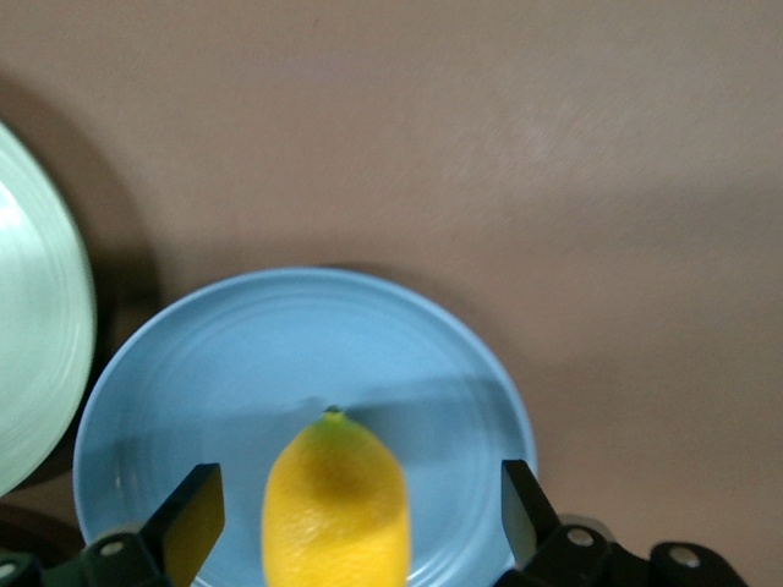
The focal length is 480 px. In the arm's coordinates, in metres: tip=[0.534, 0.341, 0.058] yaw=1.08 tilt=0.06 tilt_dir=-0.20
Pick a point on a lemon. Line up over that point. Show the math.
Lemon: at (337, 509)
Spot straight below the gripper: (365, 425)
Offset right in the image ≈ -0.010 m
Offset up in the image ≈ -0.019 m
Image right, in the arm's axes = (cos(yaw), sin(yaw)) = (cos(1.08), sin(1.08)) = (0.471, 0.882)
Image up, in the arm's axes = (-sin(yaw), cos(yaw)) = (-0.882, 0.471)
Move = offset right × image right + offset up × image up = -0.010 × (0.471, 0.882) + (-0.019) × (-0.882, 0.471) = (0.012, -0.018) m
Target = tip + move = (0.534, 0.341) + (0.012, -0.018) = (0.546, 0.323) m
Distance to move = √(0.012² + (-0.018)²) = 0.022 m
Lined up before the move (within 0.02 m)? 0.022 ≥ 0.02, so no
